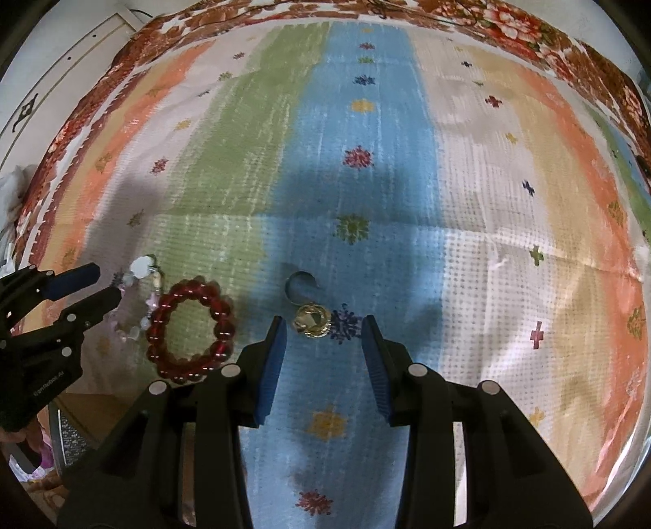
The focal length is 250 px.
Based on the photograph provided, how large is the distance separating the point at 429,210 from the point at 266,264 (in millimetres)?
111

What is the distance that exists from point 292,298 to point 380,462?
0.367 ft

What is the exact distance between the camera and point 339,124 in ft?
0.60

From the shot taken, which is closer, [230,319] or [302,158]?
[230,319]

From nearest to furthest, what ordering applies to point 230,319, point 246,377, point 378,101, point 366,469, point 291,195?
point 246,377
point 366,469
point 230,319
point 291,195
point 378,101

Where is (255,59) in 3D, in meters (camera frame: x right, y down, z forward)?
(-0.096, -0.282, 0.249)

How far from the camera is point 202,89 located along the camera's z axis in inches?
9.30

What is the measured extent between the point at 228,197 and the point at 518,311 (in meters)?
0.22

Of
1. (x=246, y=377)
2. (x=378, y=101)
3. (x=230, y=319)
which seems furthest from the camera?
(x=378, y=101)

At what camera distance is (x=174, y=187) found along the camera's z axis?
0.597ft

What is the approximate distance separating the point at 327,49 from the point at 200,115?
18.8 cm

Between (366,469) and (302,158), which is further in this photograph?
(302,158)

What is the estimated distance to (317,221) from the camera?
158 millimetres

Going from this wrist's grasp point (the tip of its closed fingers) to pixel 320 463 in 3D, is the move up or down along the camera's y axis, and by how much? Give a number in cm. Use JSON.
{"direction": "down", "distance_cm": 7.8}

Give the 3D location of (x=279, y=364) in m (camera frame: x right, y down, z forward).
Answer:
(-0.020, 0.043, 0.099)

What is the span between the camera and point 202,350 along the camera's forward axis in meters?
0.14

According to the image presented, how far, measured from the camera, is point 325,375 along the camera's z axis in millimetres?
129

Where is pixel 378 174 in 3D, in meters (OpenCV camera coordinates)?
(0.037, -0.062, 0.164)

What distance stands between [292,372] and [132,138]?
33.6cm

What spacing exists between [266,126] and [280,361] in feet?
0.62

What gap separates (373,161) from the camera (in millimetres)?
168

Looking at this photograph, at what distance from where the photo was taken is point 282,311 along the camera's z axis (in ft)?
0.47

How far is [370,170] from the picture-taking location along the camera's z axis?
16.6 centimetres

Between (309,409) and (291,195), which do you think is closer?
(309,409)

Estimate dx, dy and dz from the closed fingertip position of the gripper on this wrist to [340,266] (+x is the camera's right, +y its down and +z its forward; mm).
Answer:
(8, -35, 19)

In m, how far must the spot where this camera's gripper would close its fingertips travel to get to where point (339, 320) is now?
0.01

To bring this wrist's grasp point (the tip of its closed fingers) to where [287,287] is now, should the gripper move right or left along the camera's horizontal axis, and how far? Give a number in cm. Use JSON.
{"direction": "left", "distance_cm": 2.3}
